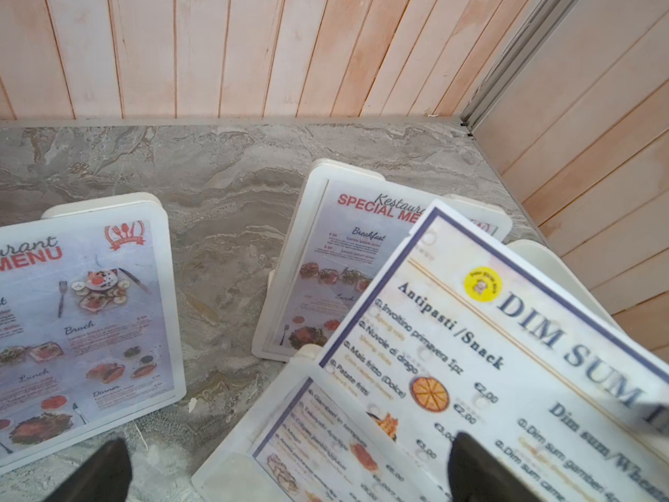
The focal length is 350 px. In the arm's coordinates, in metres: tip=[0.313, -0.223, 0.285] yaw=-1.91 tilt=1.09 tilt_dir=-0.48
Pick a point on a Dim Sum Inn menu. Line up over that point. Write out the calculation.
Dim Sum Inn menu: at (463, 346)
Where the gripper would land: (213, 492)
Gap right in the picture ≈ 0.081 m
Gap up in the picture ≈ 0.039 m
Picture right, in the arm's axes = (cos(yaw), sin(yaw)) = (cos(-1.91), sin(-1.91)) = (-0.333, -0.943)
Picture up, in the arm's axes = (-sin(yaw), cos(yaw)) = (0.943, -0.333)
Move = gap right * picture right + gap up * picture up = 0.081 * (-0.333, -0.943) + 0.039 * (0.943, -0.333) = (0.010, -0.089) m
Target = tip + move = (0.313, -0.223) + (0.010, -0.089) = (0.323, -0.312) m
Distance to move = sqrt(0.010^2 + (-0.089)^2) = 0.090 m
Lined up to begin with (within 0.02 m)? 0.090 >= 0.02, so no
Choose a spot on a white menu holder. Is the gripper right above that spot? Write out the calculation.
White menu holder: at (49, 381)
Where the gripper would land: (213, 492)
Gap right in the picture ≈ -0.122 m
Gap up in the picture ≈ 0.055 m
Picture right, in the arm's axes = (cos(yaw), sin(yaw)) = (cos(-1.91), sin(-1.91)) = (-0.333, -0.943)
Picture up, in the arm's axes = (-sin(yaw), cos(yaw)) = (0.943, -0.333)
Move = gap right * picture right + gap up * picture up = -0.122 * (-0.333, -0.943) + 0.055 * (0.943, -0.333) = (0.092, 0.097) m
Target = tip + move = (0.313, -0.223) + (0.092, 0.097) = (0.405, -0.126) m
Distance to move = sqrt(0.092^2 + 0.097^2) = 0.134 m
Lined up (within 0.02 m)? 0.134 >= 0.02, so no
